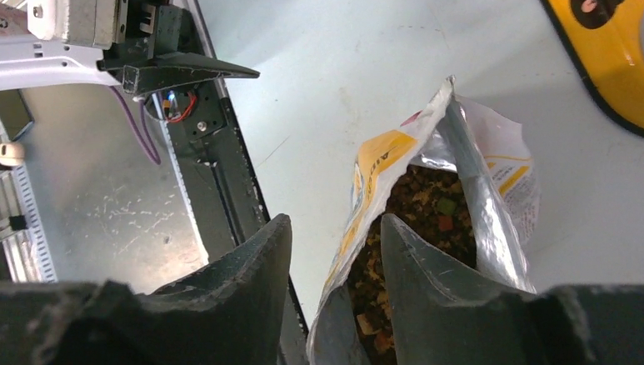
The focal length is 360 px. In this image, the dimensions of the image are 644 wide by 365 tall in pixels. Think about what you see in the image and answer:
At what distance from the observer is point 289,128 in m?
0.515

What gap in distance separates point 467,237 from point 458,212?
2.2 centimetres

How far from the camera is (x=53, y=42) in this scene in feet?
1.355

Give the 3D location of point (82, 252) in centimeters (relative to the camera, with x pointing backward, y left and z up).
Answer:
(-67.1, 43.7, -12.9)

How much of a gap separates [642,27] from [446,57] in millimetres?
189

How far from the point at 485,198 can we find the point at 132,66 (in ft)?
0.830

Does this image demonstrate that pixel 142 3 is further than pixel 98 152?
No

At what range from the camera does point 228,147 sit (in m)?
0.550

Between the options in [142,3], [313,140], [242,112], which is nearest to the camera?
[142,3]

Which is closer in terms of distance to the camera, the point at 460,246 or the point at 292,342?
the point at 460,246

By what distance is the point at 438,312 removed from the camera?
0.064 metres

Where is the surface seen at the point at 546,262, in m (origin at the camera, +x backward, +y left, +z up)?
(-0.407, -0.262, -0.093)

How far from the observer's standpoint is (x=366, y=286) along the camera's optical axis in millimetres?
322

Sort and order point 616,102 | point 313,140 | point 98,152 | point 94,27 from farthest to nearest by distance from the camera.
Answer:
point 98,152, point 313,140, point 616,102, point 94,27

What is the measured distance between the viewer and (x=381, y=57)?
1.523 feet

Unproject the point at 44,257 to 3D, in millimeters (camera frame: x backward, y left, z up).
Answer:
(-709, 534, -144)

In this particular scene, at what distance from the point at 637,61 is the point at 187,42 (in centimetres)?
57.4

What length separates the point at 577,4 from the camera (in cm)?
36.0

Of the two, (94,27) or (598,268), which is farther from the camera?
(598,268)

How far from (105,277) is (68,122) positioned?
29.2cm

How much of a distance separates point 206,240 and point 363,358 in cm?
33.5

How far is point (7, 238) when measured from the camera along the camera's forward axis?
74.5 centimetres

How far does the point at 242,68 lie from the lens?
331 millimetres
